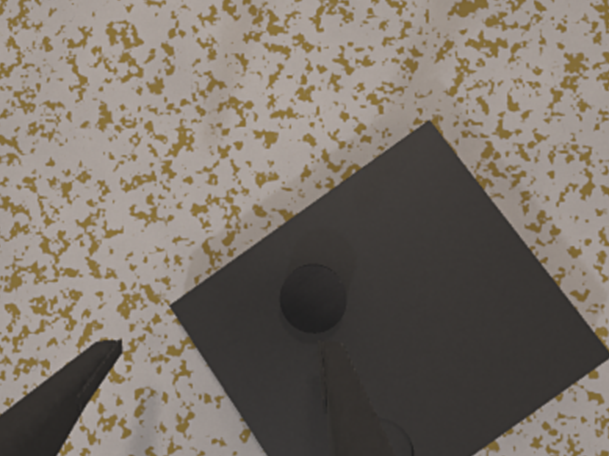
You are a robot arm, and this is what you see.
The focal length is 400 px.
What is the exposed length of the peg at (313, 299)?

Approximately 0.009 metres

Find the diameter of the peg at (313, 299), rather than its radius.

Approximately 0.023 metres

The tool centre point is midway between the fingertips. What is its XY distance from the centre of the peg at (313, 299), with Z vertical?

Approximately 0.029 metres

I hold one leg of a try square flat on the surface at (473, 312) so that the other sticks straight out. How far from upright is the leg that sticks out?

Approximately 0 degrees

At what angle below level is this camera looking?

Approximately 87 degrees

